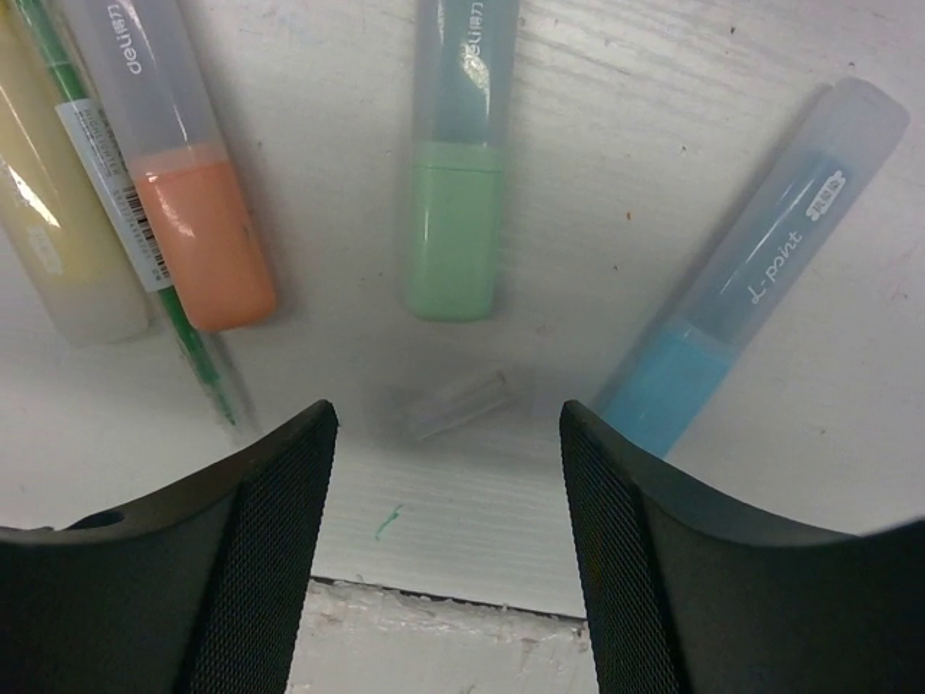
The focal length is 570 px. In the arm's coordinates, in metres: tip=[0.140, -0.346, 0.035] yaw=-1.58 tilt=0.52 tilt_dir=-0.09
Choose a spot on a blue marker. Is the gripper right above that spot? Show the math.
Blue marker: at (856, 126)
Going straight down, the gripper lands at: (439, 398)
Gap right in the picture ≈ 0.107 m
Gap up in the picture ≈ 0.081 m
Picture right, in the arm's axes = (cos(yaw), sin(yaw)) = (cos(-1.58), sin(-1.58)) = (-0.009, -1.000)
Picture up, in the arm's axes = (-sin(yaw), cos(yaw)) = (1.000, -0.009)
Move = gap right × picture right + gap up × picture up = 0.107 × (-0.009, -1.000) + 0.081 × (1.000, -0.009) = (0.080, -0.108) m
New position = tip + move = (0.140, -0.346) + (0.080, -0.108) = (0.220, -0.454) m
Distance to move = √(0.080² + (-0.108)²) = 0.134 m
Lined up (within 0.02 m)? 0.134 ≥ 0.02, so no
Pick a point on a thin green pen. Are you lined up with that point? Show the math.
Thin green pen: at (197, 346)
Going straight down, the gripper lands at: (439, 398)
Gap right in the picture ≈ -0.071 m
Gap up in the picture ≈ 0.018 m
Picture right, in the arm's axes = (cos(yaw), sin(yaw)) = (cos(-1.58), sin(-1.58)) = (-0.009, -1.000)
Picture up, in the arm's axes = (-sin(yaw), cos(yaw)) = (1.000, -0.009)
Move = gap right × picture right + gap up × picture up = -0.071 × (-0.009, -1.000) + 0.018 × (1.000, -0.009) = (0.019, 0.071) m
New position = tip + move = (0.140, -0.346) + (0.019, 0.071) = (0.159, -0.275) m
Distance to move = √(0.019² + 0.071²) = 0.073 m
Lined up (within 0.02 m)? 0.073 ≥ 0.02, so no
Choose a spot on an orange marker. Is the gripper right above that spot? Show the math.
Orange marker: at (133, 42)
Going straight down, the gripper lands at: (439, 398)
Gap right in the picture ≈ -0.069 m
Gap up in the picture ≈ 0.095 m
Picture right, in the arm's axes = (cos(yaw), sin(yaw)) = (cos(-1.58), sin(-1.58)) = (-0.009, -1.000)
Picture up, in the arm's axes = (-sin(yaw), cos(yaw)) = (1.000, -0.009)
Move = gap right × picture right + gap up × picture up = -0.069 × (-0.009, -1.000) + 0.095 × (1.000, -0.009) = (0.096, 0.068) m
New position = tip + move = (0.140, -0.346) + (0.096, 0.068) = (0.236, -0.278) m
Distance to move = √(0.096² + 0.068²) = 0.118 m
Lined up (within 0.02 m)? 0.118 ≥ 0.02, so no
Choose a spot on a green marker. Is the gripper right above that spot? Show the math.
Green marker: at (467, 36)
Going straight down, the gripper lands at: (439, 398)
Gap right in the picture ≈ 0.006 m
Gap up in the picture ≈ 0.098 m
Picture right, in the arm's axes = (cos(yaw), sin(yaw)) = (cos(-1.58), sin(-1.58)) = (-0.009, -1.000)
Picture up, in the arm's axes = (-sin(yaw), cos(yaw)) = (1.000, -0.009)
Move = gap right × picture right + gap up × picture up = 0.006 × (-0.009, -1.000) + 0.098 × (1.000, -0.009) = (0.098, -0.007) m
New position = tip + move = (0.140, -0.346) + (0.098, -0.007) = (0.238, -0.353) m
Distance to move = √(0.098² + (-0.007)²) = 0.098 m
Lined up (within 0.02 m)? 0.098 ≥ 0.02, so no
